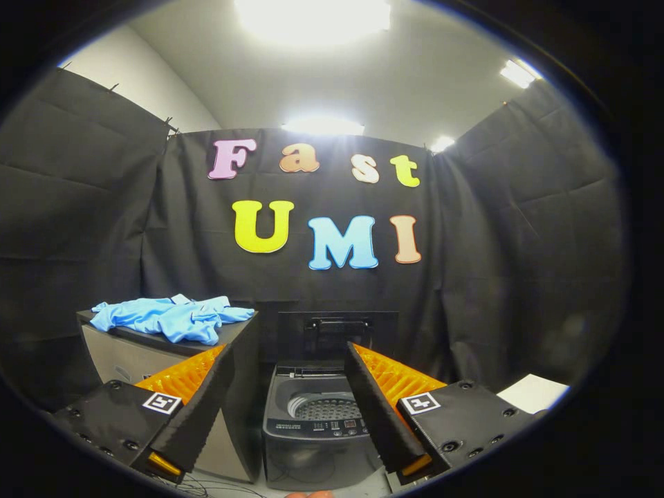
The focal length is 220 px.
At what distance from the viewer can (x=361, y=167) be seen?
1.30 m

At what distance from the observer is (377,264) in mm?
1175

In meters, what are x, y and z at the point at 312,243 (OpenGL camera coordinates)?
(-0.100, 0.035, -1.143)

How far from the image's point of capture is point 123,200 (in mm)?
667

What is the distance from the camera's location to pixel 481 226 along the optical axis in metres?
1.08

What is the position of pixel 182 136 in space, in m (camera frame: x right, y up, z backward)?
(-0.884, 0.824, -0.970)

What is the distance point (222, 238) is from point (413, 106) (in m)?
2.61

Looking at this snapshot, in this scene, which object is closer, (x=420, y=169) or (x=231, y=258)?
(x=231, y=258)

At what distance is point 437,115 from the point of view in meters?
2.05

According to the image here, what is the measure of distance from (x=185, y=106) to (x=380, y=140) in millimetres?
1726

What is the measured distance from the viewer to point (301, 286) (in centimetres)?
109.4

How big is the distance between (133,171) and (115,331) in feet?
3.26

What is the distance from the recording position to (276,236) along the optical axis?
1.12 metres

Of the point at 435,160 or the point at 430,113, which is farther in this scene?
the point at 430,113

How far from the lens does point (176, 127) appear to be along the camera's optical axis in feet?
3.67

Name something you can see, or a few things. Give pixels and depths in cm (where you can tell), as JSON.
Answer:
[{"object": "small top-loading washing machine", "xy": [317, 432]}, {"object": "white sheet", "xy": [535, 392]}, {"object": "light blue garment", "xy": [171, 318], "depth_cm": 29.9}, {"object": "grey cabinet", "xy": [123, 356], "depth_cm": 21.3}]

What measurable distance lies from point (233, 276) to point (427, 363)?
1.34 meters

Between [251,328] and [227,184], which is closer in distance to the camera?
[251,328]
